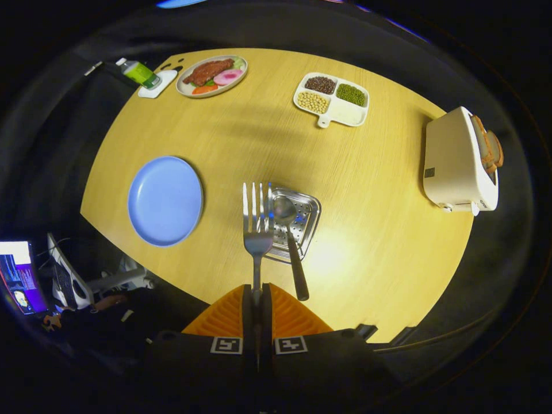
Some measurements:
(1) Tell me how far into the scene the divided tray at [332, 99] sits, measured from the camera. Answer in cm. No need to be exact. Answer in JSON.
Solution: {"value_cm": 35}
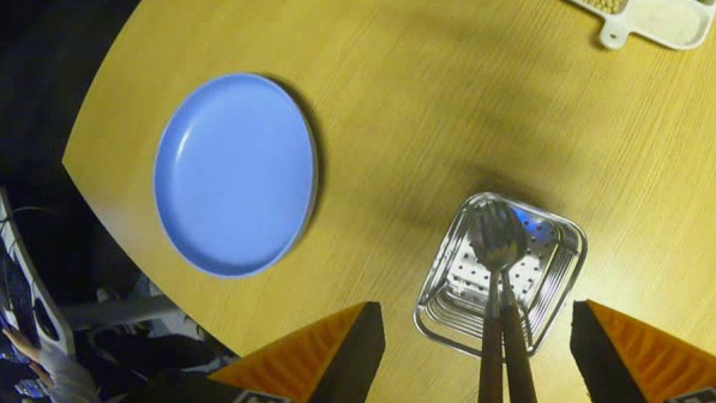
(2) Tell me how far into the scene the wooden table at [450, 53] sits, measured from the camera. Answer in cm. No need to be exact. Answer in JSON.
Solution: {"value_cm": 33}
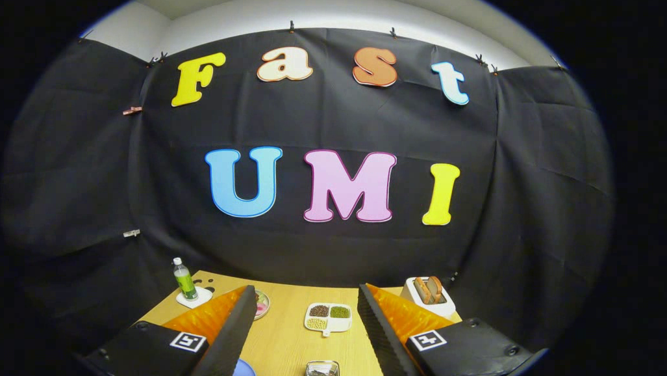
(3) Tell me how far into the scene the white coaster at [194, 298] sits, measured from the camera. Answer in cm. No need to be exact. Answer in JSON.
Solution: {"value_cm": 62}
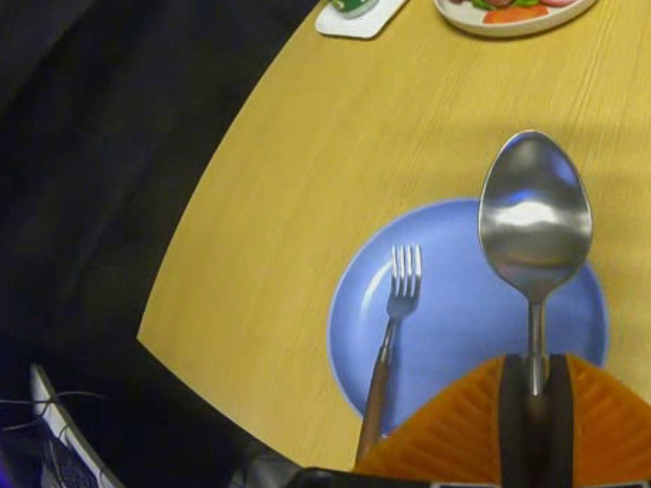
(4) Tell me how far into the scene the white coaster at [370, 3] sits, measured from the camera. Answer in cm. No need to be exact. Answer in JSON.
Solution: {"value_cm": 56}
